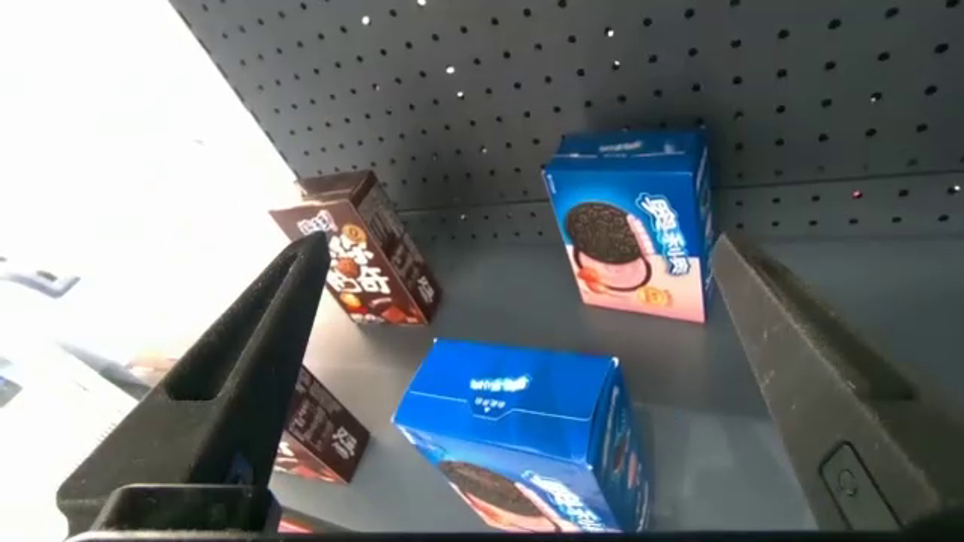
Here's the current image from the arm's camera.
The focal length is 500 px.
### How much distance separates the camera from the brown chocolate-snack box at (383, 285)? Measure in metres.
0.445 metres.

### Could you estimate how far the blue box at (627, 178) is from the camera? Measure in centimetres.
The camera is 29.7 centimetres from the blue box at (627, 178).

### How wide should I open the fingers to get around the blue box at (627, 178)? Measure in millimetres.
About 98 millimetres across.

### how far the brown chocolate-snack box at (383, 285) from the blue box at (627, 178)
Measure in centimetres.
24.0 centimetres

